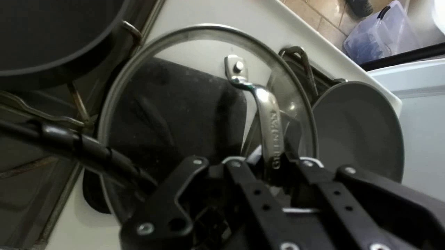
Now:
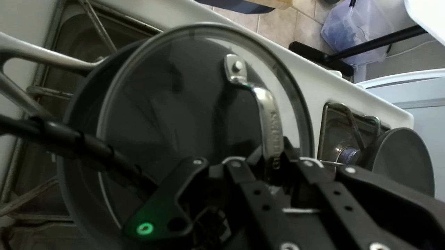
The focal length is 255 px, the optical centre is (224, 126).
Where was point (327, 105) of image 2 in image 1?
[288, 49]
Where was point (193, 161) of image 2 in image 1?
moved
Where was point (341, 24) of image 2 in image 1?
[367, 38]
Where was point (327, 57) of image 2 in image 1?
hidden
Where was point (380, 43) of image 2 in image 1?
[404, 59]
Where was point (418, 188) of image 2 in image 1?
[387, 172]
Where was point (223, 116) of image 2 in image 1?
moved
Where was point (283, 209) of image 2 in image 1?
on the gripper
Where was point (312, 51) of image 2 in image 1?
hidden
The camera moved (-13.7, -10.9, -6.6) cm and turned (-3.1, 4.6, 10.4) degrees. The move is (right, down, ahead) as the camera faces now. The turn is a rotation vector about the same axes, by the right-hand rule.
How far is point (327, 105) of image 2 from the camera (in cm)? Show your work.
Match in image 1: (288, 49)
Lens distortion: small
Without the rotation = (288, 49) rotated by (3.1, -4.6, -10.4) degrees = (252, 26)
Disparity in y = 26 - 105 = -79 px
Pixels from centre = 26 - 126 = -100 px
Depth = (focal length · move down - pixels from centre · move ahead) / disparity = (255 · (-10.9) - (-100) · (-6.6)) / (-79) = (-2779.5 - 660) / (-79) = -3439.5 / (-79) = 43.5 cm
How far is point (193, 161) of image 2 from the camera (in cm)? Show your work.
Match in image 1: it moved, so can't triangulate
Depth by eye ≈ 12.4 cm
